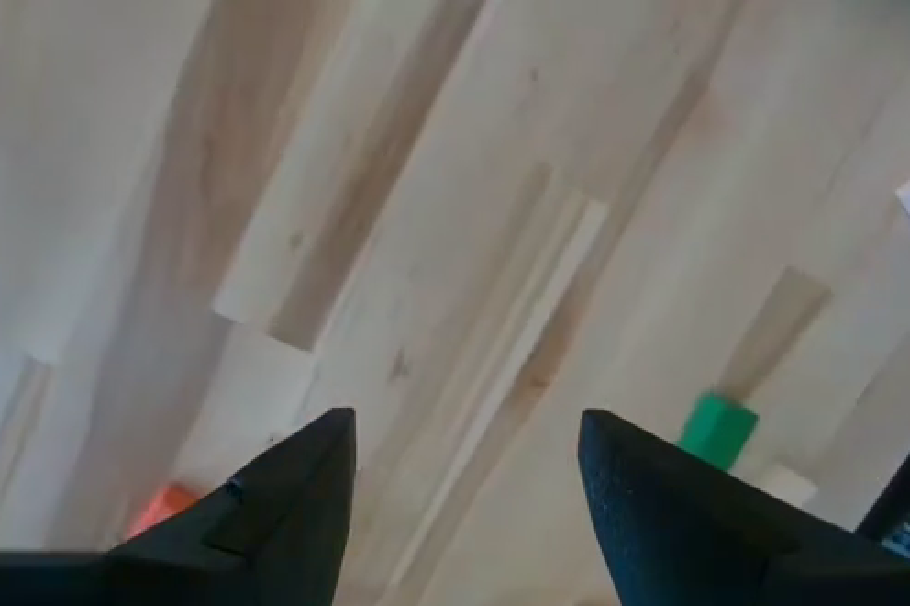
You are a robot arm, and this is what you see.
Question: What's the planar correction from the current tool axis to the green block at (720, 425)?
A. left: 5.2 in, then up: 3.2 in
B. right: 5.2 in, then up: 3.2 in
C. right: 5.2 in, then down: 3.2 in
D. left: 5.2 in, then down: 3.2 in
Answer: C.

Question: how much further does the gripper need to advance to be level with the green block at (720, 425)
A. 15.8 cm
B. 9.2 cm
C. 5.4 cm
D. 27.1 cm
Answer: A.

